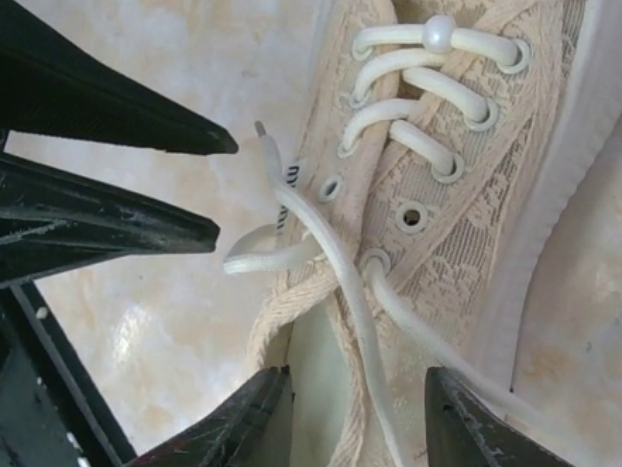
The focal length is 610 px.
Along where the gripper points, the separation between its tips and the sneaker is 6.8 centimetres.
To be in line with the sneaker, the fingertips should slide 3.3 centimetres right.
